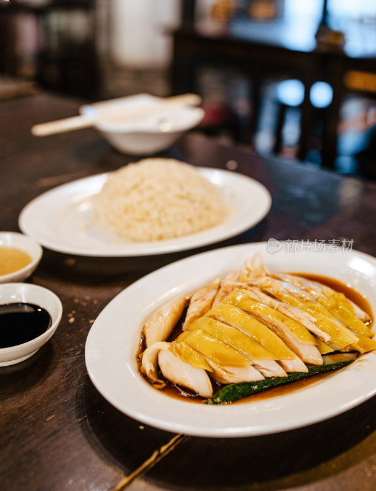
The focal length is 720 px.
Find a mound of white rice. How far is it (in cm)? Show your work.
Location: (158, 201)
Endpoints: (93, 201), (224, 201)
Apparent span = 224 − 93 = 131 px
Physical span ≈ 12.1 cm
Depth = focal length × physical span / apparent span = 720 × 12.1 / 131 = 66.5 cm
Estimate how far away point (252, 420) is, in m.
0.446
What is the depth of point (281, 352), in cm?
47.4
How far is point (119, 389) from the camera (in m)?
0.462
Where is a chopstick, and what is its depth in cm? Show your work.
Location: (112, 115)
Endpoints: (31, 131), (199, 97)
Apparent span = √((199 − 31)² + (131 − 97)²) = 171 px
Physical span ≈ 21.2 cm
Depth = focal length × physical span / apparent span = 720 × 21.2 / 171 = 89.3 cm
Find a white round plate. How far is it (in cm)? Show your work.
Location: (92, 239)
Endpoints: (20, 226), (269, 208)
Apparent span = √((269 − 20)² + (226 − 208)²) = 250 px
Physical span ≈ 23.5 cm
Depth = focal length × physical span / apparent span = 720 × 23.5 / 250 = 67.7 cm
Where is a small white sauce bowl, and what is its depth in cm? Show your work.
Location: (146, 126)
Endpoints: (98, 129), (201, 119)
Apparent span = √((201 − 98)² + (129 − 119)²) = 103 px
Physical span ≈ 12.2 cm
Depth = focal length × physical span / apparent span = 720 × 12.2 / 103 = 85.3 cm
